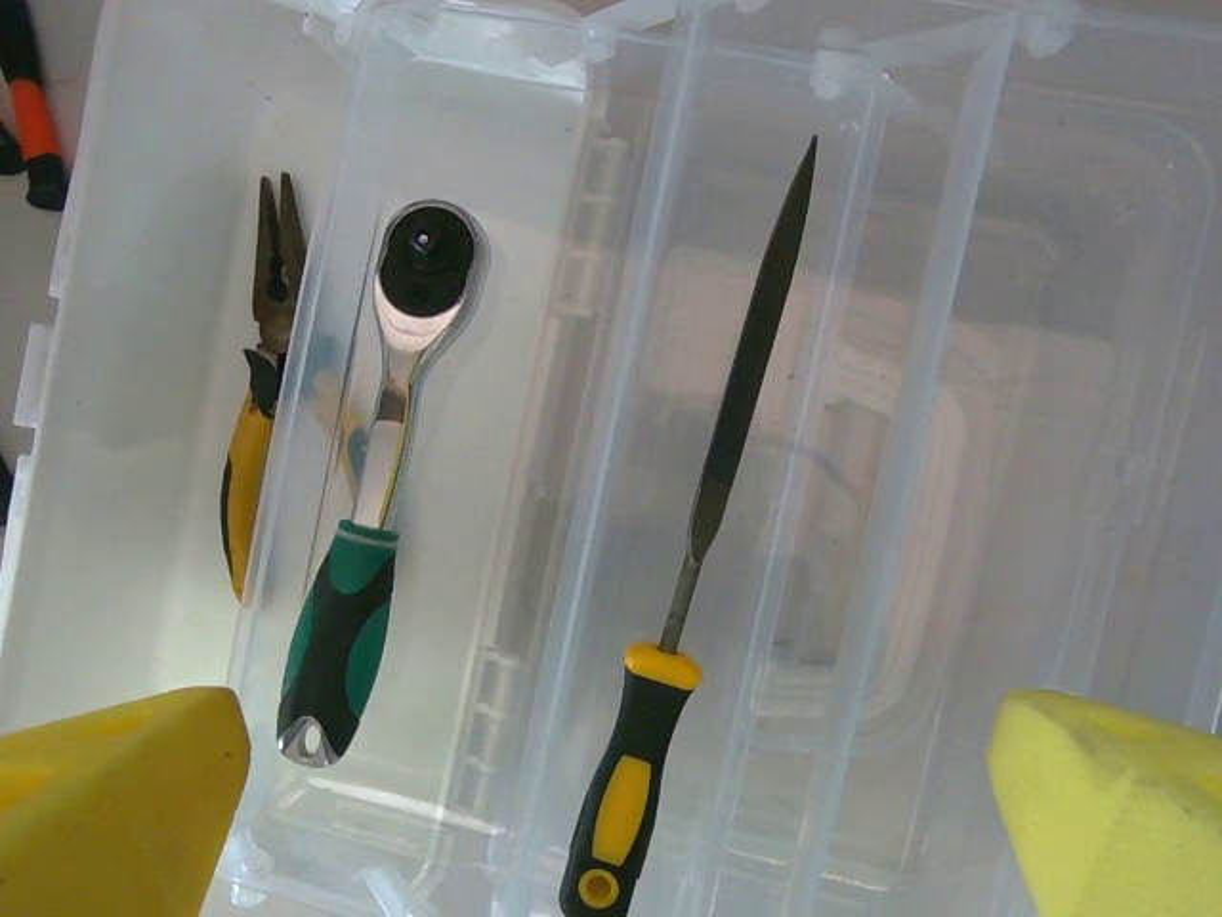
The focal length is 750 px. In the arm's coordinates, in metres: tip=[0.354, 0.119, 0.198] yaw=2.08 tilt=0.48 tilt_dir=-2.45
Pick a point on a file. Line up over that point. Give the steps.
File: pixel (707, 497)
Where the gripper would land: (661, 552)
Gap right in the image ≈ 0.014 m
Gap up in the image ≈ 0.025 m
Image right, in the arm's axes = (cos(yaw), sin(yaw)) = (cos(2.08), sin(2.08)) = (-0.487, 0.873)
Image up, in the arm's axes = (-sin(yaw), cos(yaw)) = (-0.873, -0.487)
Move = gap right * image right + gap up * image up = 0.014 * (-0.487, 0.873) + 0.025 * (-0.873, -0.487) = (-0.029, 0.000) m
Goal = tip + move = (0.354, 0.119) + (-0.029, 0.000) = (0.325, 0.119) m
Length of the move = sqrt((-0.029)^2 + 0.000^2) = 0.029 m
Lined up to begin with (within 0.02 m)? 0.029 >= 0.02, so no
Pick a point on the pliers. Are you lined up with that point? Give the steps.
Pliers: pixel (245, 478)
Where the gripper would land: (661, 552)
Gap right in the image ≈ -0.156 m
Gap up in the image ≈ 0.025 m
Image right, in the arm's axes = (cos(yaw), sin(yaw)) = (cos(2.08), sin(2.08)) = (-0.487, 0.873)
Image up, in the arm's axes = (-sin(yaw), cos(yaw)) = (-0.873, -0.487)
Move = gap right * image right + gap up * image up = -0.156 * (-0.487, 0.873) + 0.025 * (-0.873, -0.487) = (0.054, -0.148) m
Goal = tip + move = (0.354, 0.119) + (0.054, -0.148) = (0.408, -0.029) m
Length of the move = sqrt(0.054^2 + (-0.148)^2) = 0.158 m
Lined up (within 0.02 m)? 0.158 >= 0.02, so no
